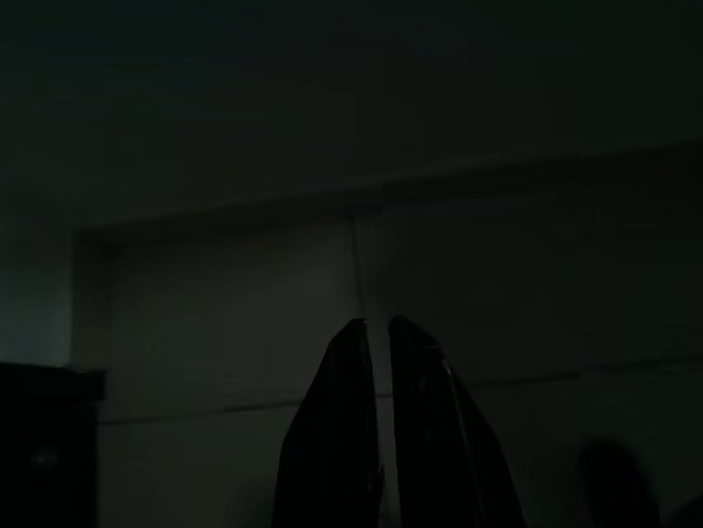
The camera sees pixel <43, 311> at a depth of 641 millimetres.
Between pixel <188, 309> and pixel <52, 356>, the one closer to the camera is pixel <52, 356>.
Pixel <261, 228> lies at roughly 803 millimetres from the camera.
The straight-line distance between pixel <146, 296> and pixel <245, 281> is 161 millimetres.
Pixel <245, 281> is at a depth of 782 millimetres.
